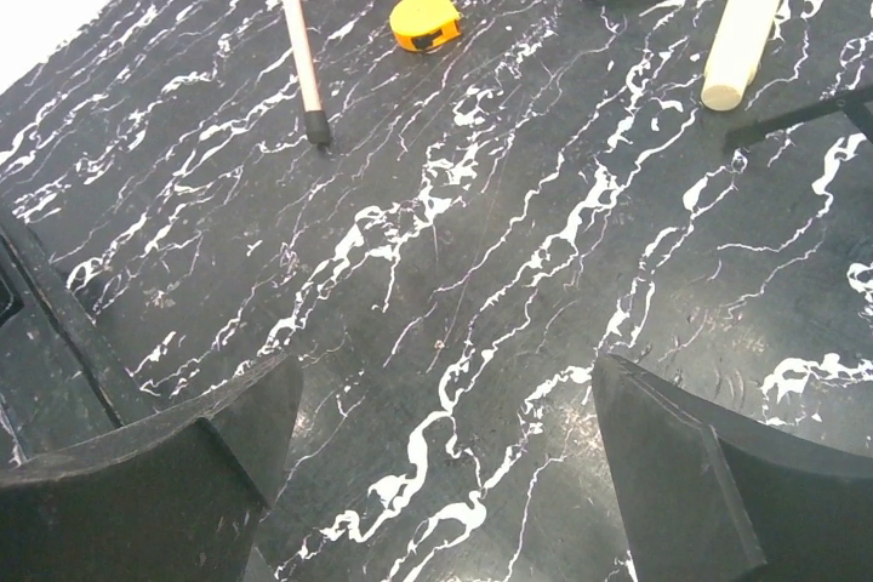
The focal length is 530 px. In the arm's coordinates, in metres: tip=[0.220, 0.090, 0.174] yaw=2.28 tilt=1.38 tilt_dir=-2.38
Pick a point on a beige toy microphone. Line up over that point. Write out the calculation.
Beige toy microphone: at (746, 23)
Spot straight below the gripper: (522, 467)
Error right in the picture ≈ 0.176 m
Error up in the picture ≈ 0.272 m
Picture right, in the arm's axes = (cos(yaw), sin(yaw)) = (cos(2.28), sin(2.28)) = (-0.651, 0.759)
Picture up, in the arm's axes = (-sin(yaw), cos(yaw)) = (-0.759, -0.651)
Move = error right · picture right + error up · picture up = 0.176 · (-0.651, 0.759) + 0.272 · (-0.759, -0.651) = (-0.321, -0.043) m
Goal = tip + move = (0.220, 0.090) + (-0.321, -0.043) = (-0.101, 0.047) m
Length of the move = √((-0.321)² + (-0.043)²) = 0.324 m
Already lined up (within 0.02 m)? 0.324 ≥ 0.02, so no
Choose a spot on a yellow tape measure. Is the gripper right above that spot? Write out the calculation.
Yellow tape measure: at (432, 27)
Spot straight below the gripper: (522, 467)
Error right in the picture ≈ -0.047 m
Error up in the picture ≈ 0.361 m
Picture right, in the arm's axes = (cos(yaw), sin(yaw)) = (cos(2.28), sin(2.28)) = (-0.651, 0.759)
Picture up, in the arm's axes = (-sin(yaw), cos(yaw)) = (-0.759, -0.651)
Move = error right · picture right + error up · picture up = -0.047 · (-0.651, 0.759) + 0.361 · (-0.759, -0.651) = (-0.243, -0.271) m
Goal = tip + move = (0.220, 0.090) + (-0.243, -0.271) = (-0.023, -0.181) m
Length of the move = √((-0.243)² + (-0.271)²) = 0.364 m
Lined up (within 0.02 m)? 0.364 ≥ 0.02, so no
